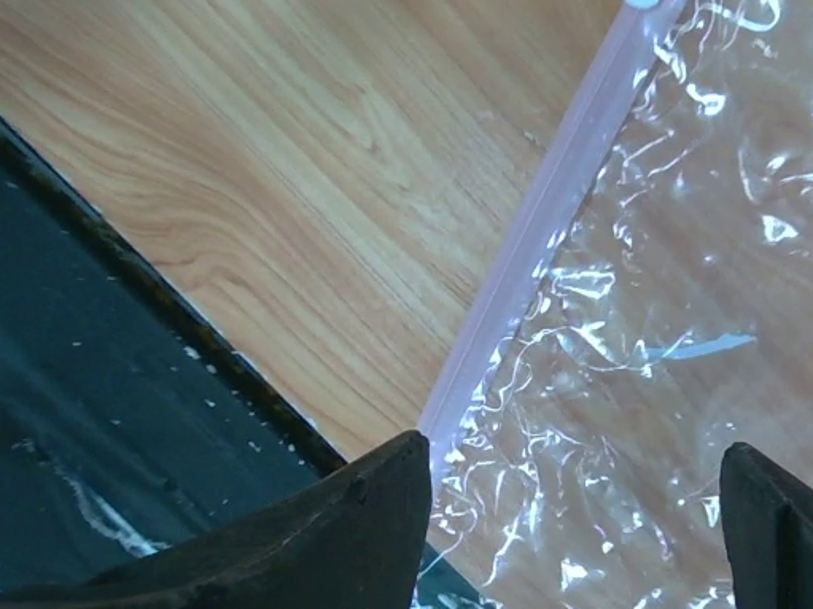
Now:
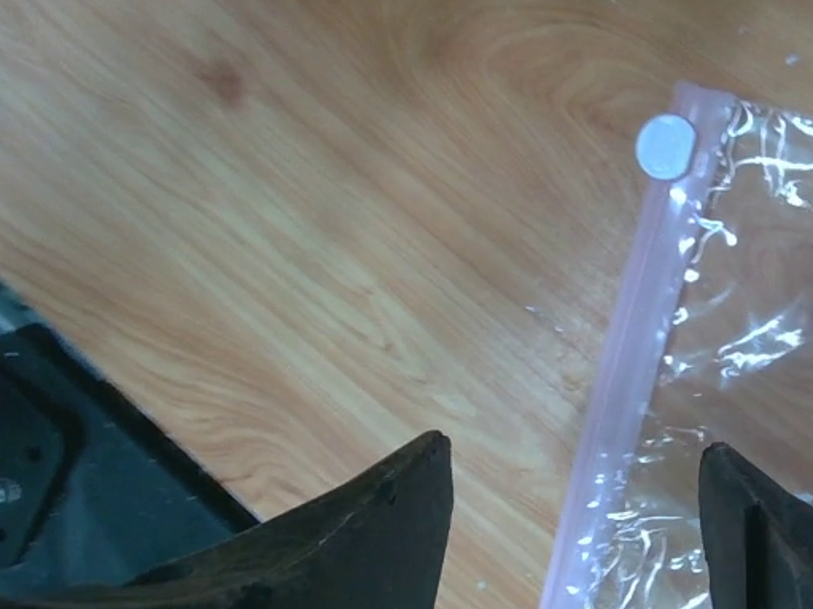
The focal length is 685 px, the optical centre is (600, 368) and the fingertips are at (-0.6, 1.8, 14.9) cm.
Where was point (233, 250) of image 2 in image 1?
[207, 17]
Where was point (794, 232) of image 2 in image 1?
[735, 81]
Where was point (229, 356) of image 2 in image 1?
[183, 130]
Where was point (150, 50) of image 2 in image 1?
out of view
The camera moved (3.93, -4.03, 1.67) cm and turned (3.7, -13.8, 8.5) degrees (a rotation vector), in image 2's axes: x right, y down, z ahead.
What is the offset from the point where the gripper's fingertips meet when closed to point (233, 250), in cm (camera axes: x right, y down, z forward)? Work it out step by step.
In image 1: (207, 17)
Lens distortion: small
Corrected for the turn = (207, 17) rotated by (-3.7, 13.8, -8.5) degrees = (373, 146)
Disparity in x = 373 - 233 = 140 px
Pixels from centre = 373 - 600 = -227 px
Depth = (focal length · move right - pixels from centre · move ahead) / disparity = (685 · 3.93 - (-227) · 1.67) / 140 = (2692.05 - (-379.09)) / 140 = 3071.14 / 140 = 21.9 cm
Right of the camera ≈ -11.9 cm
Down from the camera ≈ -3.8 cm
Offset = (right, down, depth) - fingertips = (-11.9, -3.8, 21.9) - (-0.6, 1.8, 14.9) = (-11.3, -5.6, 7.0) cm
Between the fingers? no
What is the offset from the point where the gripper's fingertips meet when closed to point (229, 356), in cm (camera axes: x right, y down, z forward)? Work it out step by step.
In image 1: (183, 130)
Lens distortion: small
Corrected for the turn = (183, 130) rotated by (-3.7, 13.8, -8.5) degrees = (365, 246)
Disparity in x = 365 - 229 = 136 px
Pixels from centre = 365 - 600 = -235 px
Depth = (focal length · move right - pixels from centre · move ahead) / disparity = (685 · 3.93 - (-235) · 1.67) / 136 = (2692.05 - (-392.45)) / 136 = 3084.5 / 136 = 22.7 cm
Right of the camera ≈ -12.5 cm
Down from the camera ≈ -0.4 cm
Offset = (right, down, depth) - fingertips = (-12.5, -0.4, 22.7) - (-0.6, 1.8, 14.9) = (-11.9, -2.2, 7.8) cm
Between the fingers? no
